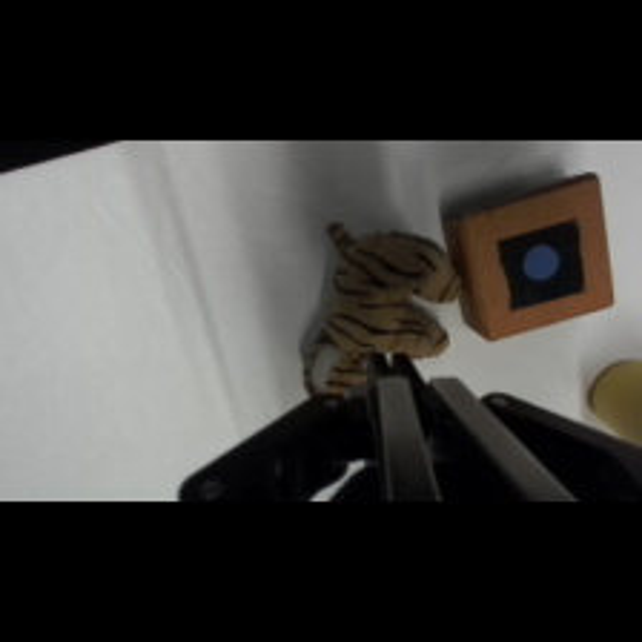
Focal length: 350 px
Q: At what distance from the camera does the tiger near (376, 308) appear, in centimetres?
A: Estimated at 21.9 cm.
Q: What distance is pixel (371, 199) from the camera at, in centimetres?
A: I'd estimate 25.6 cm.
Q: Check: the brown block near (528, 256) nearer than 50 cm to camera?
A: yes
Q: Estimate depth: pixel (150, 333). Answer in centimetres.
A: 28.1 cm from the camera.
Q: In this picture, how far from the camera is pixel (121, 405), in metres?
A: About 0.296 m.
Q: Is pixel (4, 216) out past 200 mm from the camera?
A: yes
